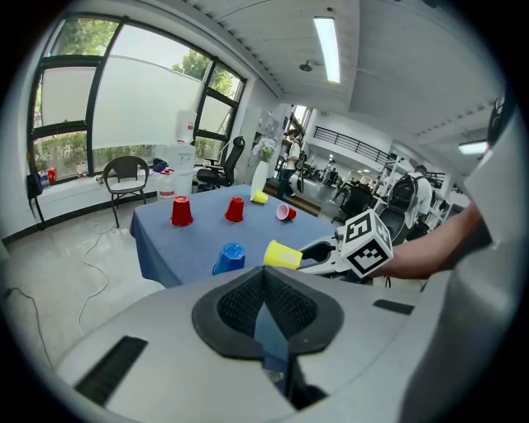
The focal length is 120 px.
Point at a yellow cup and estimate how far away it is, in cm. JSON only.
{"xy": [283, 255], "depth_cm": 26.7}
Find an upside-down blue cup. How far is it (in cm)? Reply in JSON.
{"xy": [230, 259], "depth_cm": 21.7}
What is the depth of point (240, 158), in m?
2.708
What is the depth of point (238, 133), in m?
2.587
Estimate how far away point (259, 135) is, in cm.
256.1
